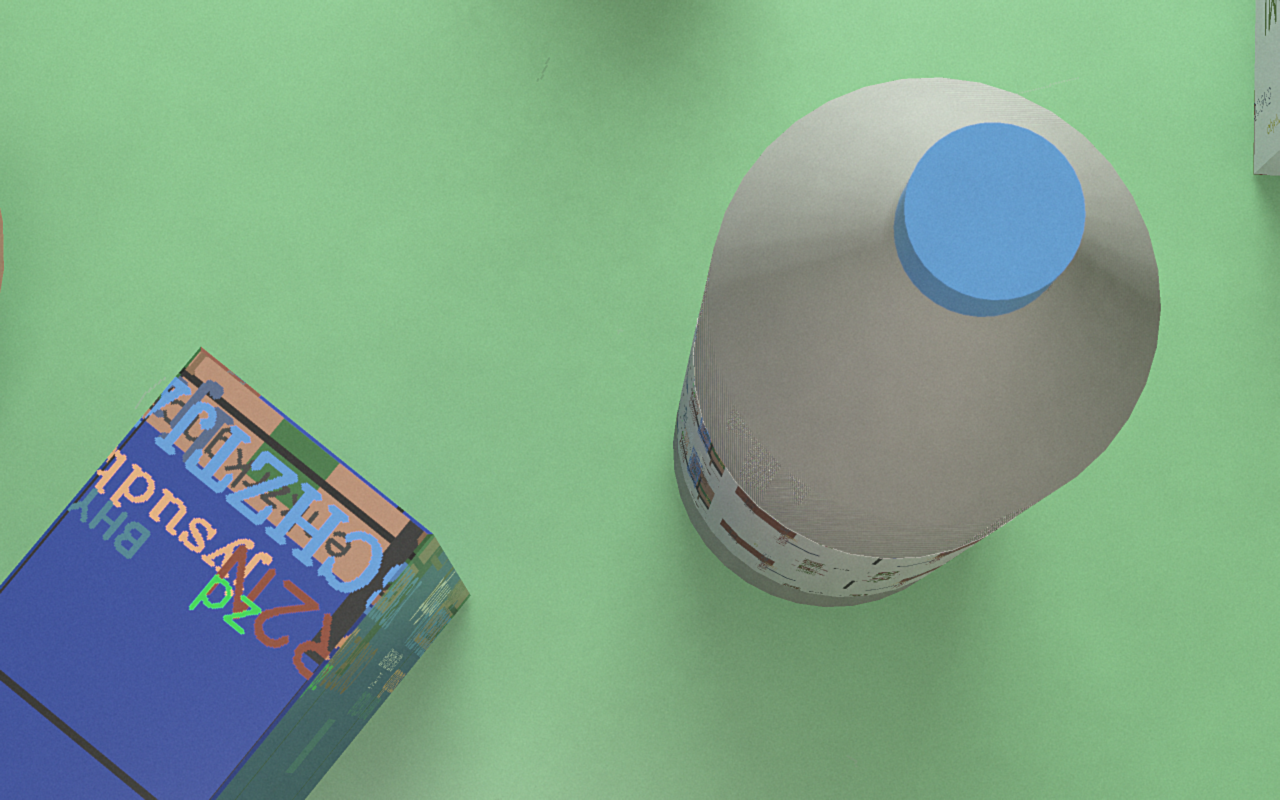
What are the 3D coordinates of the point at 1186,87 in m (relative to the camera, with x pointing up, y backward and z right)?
(0.089, -0.768, 0.156)

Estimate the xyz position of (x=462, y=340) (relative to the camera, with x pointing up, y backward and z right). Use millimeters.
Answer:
(17, -754, -50)

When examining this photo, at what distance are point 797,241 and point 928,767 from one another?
28.2 cm

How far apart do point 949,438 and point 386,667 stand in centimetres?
22.9

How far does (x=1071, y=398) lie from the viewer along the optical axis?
1.626ft

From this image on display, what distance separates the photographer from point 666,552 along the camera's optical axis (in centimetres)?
74.6

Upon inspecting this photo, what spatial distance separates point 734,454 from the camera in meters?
0.566

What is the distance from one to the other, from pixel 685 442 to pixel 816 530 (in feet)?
0.342

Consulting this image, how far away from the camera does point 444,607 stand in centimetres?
70.1

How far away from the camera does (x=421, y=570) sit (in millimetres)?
596

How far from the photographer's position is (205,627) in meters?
0.563

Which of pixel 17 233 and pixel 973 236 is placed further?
pixel 17 233

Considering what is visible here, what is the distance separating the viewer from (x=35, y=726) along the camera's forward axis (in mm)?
559

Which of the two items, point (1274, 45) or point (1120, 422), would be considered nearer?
point (1120, 422)

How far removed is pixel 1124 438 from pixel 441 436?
191 mm

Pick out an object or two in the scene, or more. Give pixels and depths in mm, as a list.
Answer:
- bottle [908,337]: 472 mm

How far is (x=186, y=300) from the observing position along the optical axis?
754 millimetres

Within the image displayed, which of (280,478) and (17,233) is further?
(17,233)
